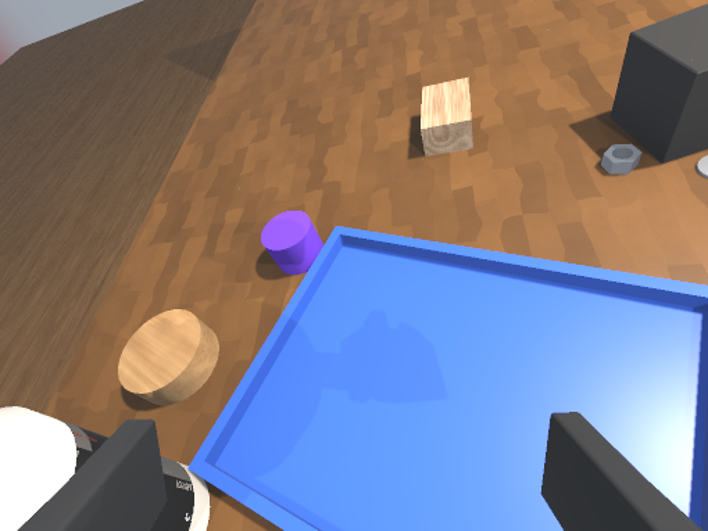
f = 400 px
Which sits closer to the camera, the block @ (x=446, y=118) or the spot at (x=71, y=158), in this frame? -> The block @ (x=446, y=118).
The spot at (x=314, y=36) and the cap @ (x=292, y=241): distance, in cm? -> 43.9 centimetres.
What depth would a depth sensor at the camera report for the nut @ (x=621, y=154), in cm? -> 28.5 centimetres.
